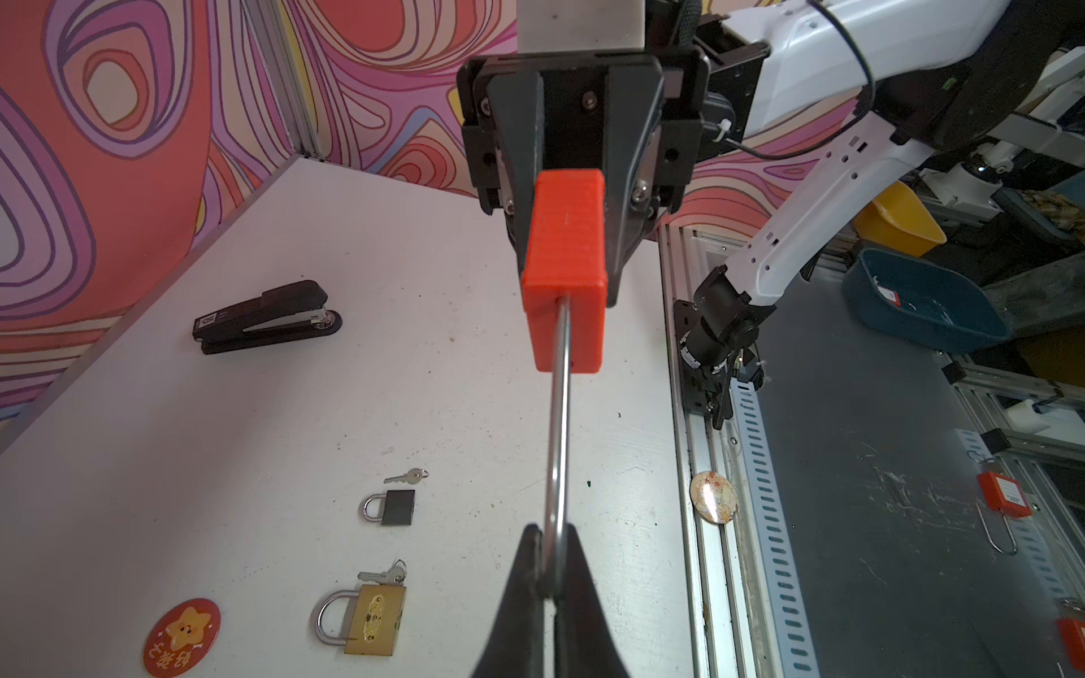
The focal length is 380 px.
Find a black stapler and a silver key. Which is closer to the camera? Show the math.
Black stapler: pixel (288, 314), depth ≈ 47.1 cm
Silver key: pixel (390, 577), depth ≈ 36.7 cm
Depths: 36.7 < 47.1
Answer: silver key
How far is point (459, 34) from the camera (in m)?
0.597
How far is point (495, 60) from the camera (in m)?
0.156
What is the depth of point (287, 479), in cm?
40.2
